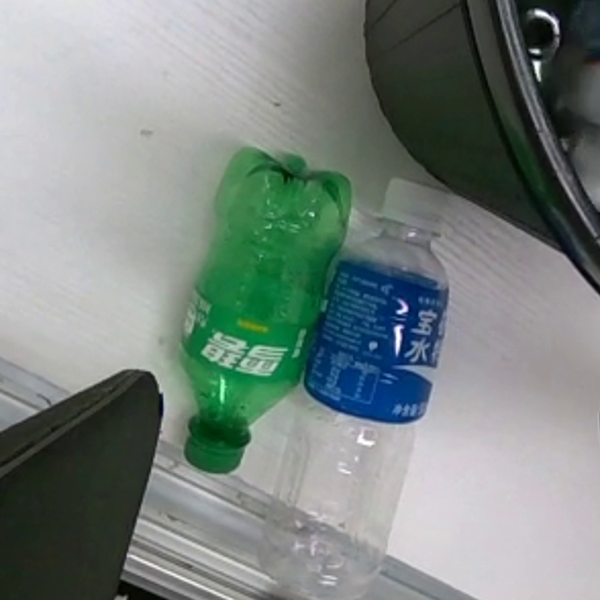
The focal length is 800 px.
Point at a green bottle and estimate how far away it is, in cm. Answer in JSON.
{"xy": [282, 213], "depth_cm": 35.6}
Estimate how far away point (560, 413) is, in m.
0.47
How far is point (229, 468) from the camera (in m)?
0.41
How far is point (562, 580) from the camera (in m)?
0.49
